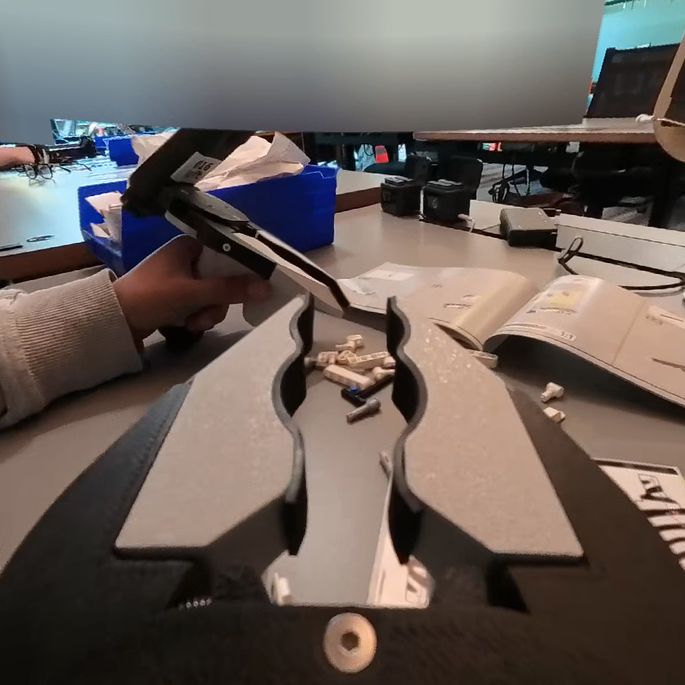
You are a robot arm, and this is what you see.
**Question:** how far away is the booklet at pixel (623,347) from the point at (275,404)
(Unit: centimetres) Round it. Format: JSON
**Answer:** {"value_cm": 29}

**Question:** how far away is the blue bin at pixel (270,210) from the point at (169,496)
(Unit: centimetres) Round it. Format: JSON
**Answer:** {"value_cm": 51}

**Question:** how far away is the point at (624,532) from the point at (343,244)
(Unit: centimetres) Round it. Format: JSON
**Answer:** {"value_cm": 59}

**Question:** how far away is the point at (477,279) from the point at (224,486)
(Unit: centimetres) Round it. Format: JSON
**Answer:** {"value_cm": 38}

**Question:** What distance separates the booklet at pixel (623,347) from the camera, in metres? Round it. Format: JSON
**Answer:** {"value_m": 0.30}

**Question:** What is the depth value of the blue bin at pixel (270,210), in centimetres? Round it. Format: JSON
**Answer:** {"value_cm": 55}

